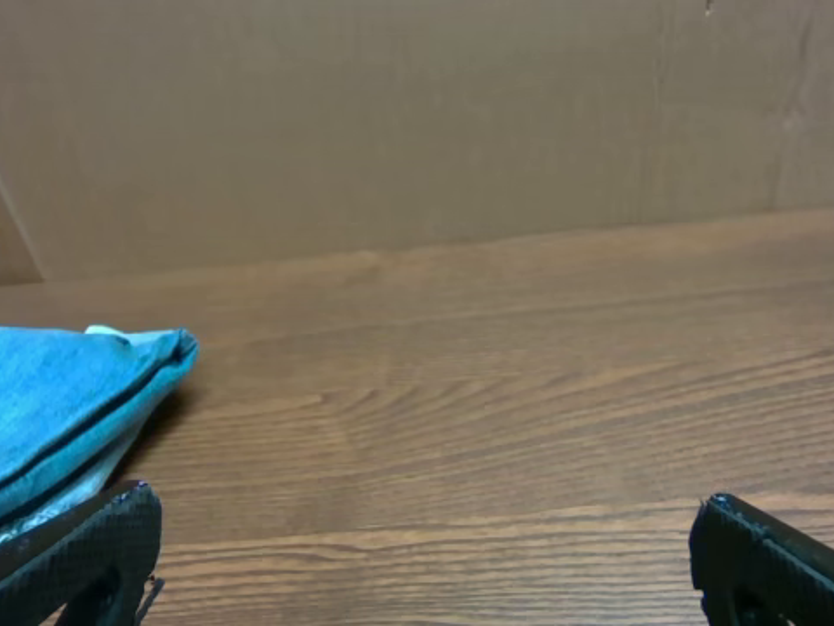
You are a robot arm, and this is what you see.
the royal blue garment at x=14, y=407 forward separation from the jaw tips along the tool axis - 7.8 in
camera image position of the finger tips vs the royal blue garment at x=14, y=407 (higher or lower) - lower
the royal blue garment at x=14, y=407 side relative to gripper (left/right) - left
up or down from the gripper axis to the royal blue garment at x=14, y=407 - down
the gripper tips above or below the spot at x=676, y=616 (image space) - above
